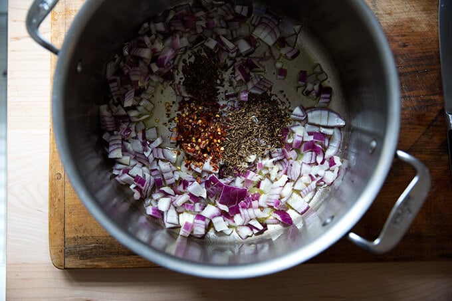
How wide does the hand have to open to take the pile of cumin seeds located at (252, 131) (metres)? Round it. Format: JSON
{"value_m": 0.06}
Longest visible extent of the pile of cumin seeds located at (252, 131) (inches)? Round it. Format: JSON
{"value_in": 4}
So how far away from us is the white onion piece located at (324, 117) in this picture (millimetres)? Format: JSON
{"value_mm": 593}
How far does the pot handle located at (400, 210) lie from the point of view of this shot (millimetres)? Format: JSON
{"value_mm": 478}
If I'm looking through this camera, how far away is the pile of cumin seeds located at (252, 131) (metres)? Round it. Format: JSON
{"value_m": 0.59}
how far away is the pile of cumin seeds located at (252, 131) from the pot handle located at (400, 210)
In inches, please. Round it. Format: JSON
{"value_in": 7}
